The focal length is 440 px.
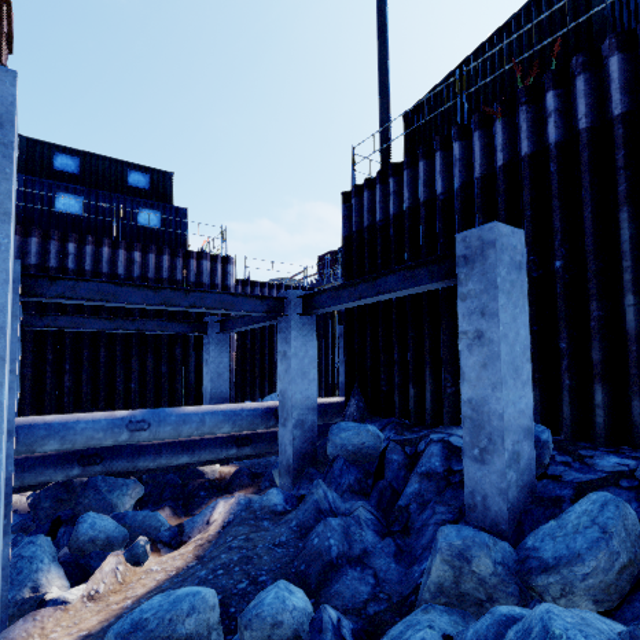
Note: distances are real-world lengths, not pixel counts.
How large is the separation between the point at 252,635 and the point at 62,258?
51.0 feet

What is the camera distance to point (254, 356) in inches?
923

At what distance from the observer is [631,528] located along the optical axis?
3.52m

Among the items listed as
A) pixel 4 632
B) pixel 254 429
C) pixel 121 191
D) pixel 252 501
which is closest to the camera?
pixel 4 632

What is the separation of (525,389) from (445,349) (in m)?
3.66

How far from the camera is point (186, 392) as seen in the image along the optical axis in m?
17.5

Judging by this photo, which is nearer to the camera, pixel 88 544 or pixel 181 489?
pixel 88 544

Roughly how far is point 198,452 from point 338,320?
55.5ft

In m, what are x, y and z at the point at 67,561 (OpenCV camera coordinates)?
(-4.19, 4.08, 7.72)

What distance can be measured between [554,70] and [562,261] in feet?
10.5

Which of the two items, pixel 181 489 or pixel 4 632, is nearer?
pixel 4 632

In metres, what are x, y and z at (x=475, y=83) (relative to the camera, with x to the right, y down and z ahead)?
(3.71, -5.56, 10.27)

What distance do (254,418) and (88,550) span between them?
13.2 ft

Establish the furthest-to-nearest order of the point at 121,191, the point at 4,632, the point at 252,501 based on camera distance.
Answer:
the point at 121,191, the point at 252,501, the point at 4,632

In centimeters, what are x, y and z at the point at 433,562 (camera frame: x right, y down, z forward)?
(110, 235, 405)

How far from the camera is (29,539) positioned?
289 inches

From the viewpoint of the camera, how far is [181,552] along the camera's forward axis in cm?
727

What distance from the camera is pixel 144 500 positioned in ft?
37.1

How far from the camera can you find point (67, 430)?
8.71 m

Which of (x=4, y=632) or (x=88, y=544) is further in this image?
(x=88, y=544)

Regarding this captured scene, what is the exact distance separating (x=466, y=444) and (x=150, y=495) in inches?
364

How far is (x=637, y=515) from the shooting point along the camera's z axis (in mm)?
4054

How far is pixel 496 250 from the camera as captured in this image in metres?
4.98
